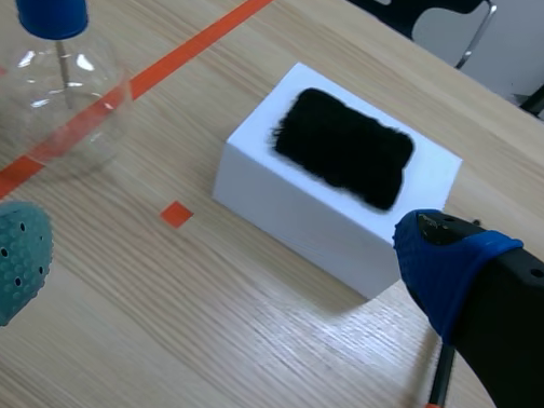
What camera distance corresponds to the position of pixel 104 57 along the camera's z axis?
28.5 cm

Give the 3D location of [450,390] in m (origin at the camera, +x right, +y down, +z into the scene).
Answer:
(0.138, 0.144, 0.324)

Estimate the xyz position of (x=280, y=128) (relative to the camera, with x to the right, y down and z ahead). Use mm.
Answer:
(6, -54, 305)

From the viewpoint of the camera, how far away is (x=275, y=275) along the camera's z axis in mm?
335

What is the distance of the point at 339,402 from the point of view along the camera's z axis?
298mm

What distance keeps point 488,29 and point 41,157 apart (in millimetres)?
1655

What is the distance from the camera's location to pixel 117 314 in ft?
0.948

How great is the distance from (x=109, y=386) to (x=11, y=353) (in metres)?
0.066

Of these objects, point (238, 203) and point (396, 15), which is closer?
point (238, 203)

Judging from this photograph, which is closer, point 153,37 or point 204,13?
point 153,37

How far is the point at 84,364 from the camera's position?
10.56 inches

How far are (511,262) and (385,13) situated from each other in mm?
1081

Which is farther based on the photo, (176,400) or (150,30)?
(150,30)

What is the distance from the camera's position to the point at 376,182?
29.4cm

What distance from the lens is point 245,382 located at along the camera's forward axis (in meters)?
0.289

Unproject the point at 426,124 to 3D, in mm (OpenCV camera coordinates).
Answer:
(172, -88, 475)

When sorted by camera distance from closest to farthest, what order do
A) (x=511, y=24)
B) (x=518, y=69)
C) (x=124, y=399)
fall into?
(x=124, y=399) < (x=511, y=24) < (x=518, y=69)

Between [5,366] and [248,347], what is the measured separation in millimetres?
157

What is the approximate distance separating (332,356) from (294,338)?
3.2 centimetres

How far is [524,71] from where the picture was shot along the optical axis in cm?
161.2

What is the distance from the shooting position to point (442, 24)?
1099mm

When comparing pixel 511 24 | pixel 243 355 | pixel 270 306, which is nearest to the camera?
pixel 243 355

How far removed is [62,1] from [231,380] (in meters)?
0.260
